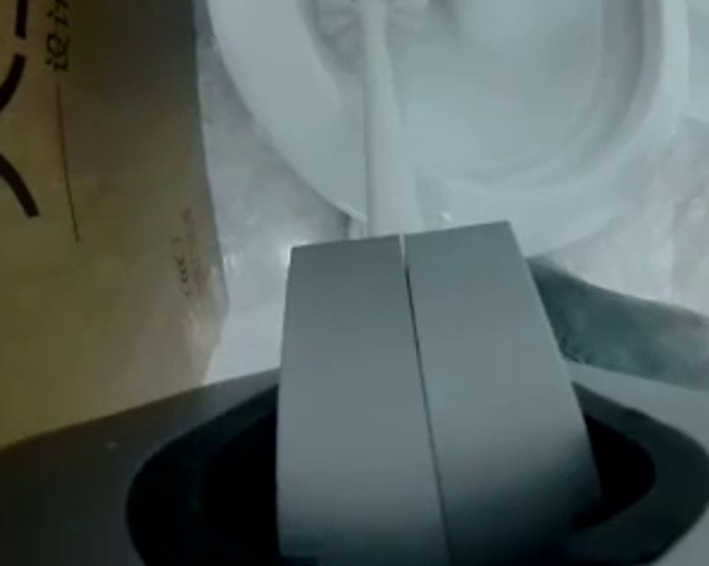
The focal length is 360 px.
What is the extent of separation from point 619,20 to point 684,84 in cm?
7.8

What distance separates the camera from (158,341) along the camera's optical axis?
302 millimetres

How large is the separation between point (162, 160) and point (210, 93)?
0.666ft

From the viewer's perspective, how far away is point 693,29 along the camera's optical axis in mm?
411

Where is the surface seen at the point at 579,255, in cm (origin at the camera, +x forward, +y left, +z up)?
(69.6, -48.7, 4.0)

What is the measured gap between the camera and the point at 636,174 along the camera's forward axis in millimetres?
207

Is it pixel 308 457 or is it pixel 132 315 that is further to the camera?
pixel 132 315

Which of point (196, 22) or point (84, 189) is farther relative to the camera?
point (196, 22)

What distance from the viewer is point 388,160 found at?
0.13 metres

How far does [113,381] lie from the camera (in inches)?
8.77

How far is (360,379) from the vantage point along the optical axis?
9.8 cm

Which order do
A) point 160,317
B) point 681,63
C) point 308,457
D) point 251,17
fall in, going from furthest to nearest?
point 160,317 → point 681,63 → point 251,17 → point 308,457

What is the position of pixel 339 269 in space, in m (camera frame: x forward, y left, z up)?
(0.113, 0.005, 0.004)

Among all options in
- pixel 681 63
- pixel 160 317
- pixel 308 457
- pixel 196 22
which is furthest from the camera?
pixel 196 22

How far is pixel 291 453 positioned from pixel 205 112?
1.716 ft

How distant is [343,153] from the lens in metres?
0.16

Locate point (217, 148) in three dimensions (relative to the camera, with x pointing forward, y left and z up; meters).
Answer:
(0.497, 0.208, 0.189)

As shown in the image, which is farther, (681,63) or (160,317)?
(160,317)

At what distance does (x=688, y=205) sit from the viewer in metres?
0.71

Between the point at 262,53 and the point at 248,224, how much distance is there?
16.67 inches

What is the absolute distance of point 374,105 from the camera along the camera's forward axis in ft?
0.45

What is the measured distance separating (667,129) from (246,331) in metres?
0.61

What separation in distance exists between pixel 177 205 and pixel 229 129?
0.595ft
